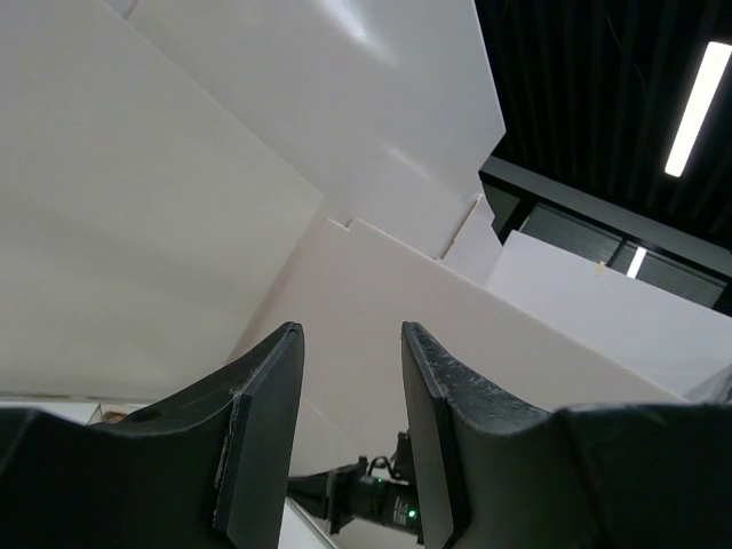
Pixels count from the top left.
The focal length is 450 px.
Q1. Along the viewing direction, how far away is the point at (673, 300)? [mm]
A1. 1899 millimeters

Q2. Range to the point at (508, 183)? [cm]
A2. 432.5 centimeters

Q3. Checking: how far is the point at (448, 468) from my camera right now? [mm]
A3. 64 millimeters

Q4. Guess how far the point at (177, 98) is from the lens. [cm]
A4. 67.3 centimeters

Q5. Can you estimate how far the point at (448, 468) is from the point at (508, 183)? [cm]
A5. 457.0 centimeters

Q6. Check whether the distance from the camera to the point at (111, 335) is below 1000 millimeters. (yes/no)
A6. Yes

